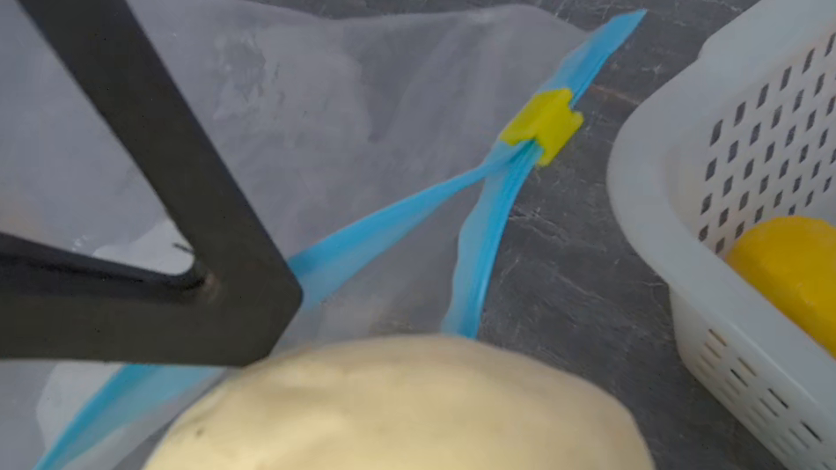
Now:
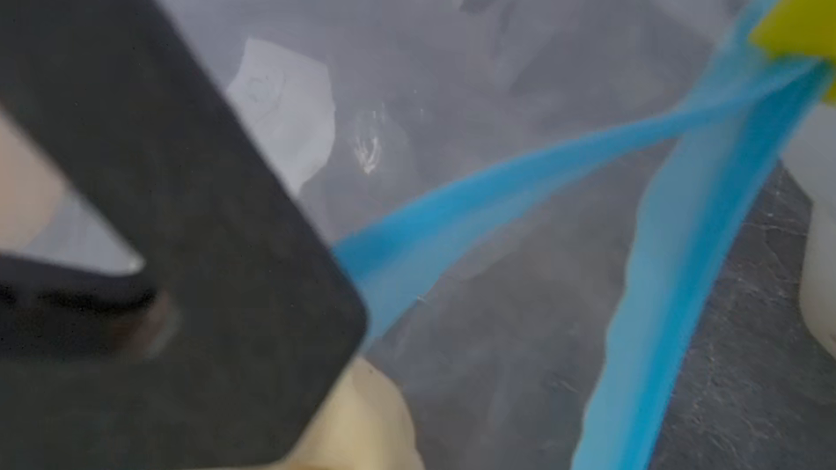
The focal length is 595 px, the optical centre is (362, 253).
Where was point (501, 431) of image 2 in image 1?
hidden
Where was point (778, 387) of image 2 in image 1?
[665, 413]
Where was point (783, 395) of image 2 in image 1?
[669, 419]
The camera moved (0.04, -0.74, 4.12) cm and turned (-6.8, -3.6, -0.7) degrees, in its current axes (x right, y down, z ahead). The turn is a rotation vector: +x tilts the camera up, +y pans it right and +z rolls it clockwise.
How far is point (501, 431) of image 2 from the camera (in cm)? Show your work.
In image 1: hidden, so can't triangulate
Estimated depth ≈ 20.0 cm
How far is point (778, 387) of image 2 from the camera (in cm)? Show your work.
In image 1: (665, 413)
Lens distortion: small, but non-square pixels can throw off triangulation
Estimated depth ≈ 18.7 cm
